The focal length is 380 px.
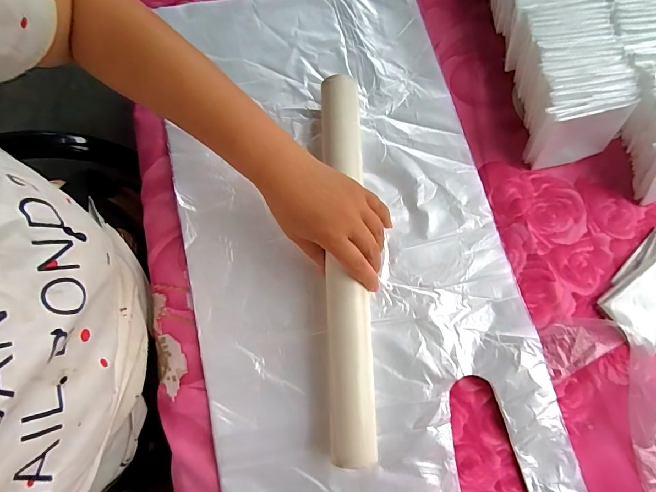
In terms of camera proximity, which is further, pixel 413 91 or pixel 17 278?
pixel 413 91

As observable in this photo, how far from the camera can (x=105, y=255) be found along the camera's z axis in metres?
0.28

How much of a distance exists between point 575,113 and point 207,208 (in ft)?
1.19

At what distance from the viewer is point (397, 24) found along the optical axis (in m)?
0.43

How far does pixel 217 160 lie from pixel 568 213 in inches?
14.61

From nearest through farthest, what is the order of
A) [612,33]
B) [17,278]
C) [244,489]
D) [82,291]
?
[17,278] < [82,291] < [244,489] < [612,33]

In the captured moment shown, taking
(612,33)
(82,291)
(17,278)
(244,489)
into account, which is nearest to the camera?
(17,278)

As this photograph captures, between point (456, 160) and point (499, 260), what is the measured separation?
11.2 cm

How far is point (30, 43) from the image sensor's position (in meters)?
0.24

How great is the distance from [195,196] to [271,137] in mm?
132

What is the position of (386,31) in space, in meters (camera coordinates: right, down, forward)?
(0.067, -0.249, 0.436)

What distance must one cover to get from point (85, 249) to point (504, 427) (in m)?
0.37

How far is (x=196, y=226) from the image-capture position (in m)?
0.38

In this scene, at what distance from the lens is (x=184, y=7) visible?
0.44 m

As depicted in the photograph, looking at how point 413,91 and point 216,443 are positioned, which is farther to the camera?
point 413,91

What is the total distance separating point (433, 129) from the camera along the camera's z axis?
0.41 metres

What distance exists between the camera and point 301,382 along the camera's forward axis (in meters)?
0.35

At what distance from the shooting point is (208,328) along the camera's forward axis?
0.36m

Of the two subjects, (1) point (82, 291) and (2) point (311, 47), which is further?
(2) point (311, 47)

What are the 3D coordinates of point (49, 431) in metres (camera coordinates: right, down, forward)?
(-0.164, 0.109, 0.221)

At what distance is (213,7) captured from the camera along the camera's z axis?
0.44 metres

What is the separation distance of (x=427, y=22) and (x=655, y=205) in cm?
31.6

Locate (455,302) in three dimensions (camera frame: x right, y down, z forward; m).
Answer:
(0.124, 0.055, 0.364)
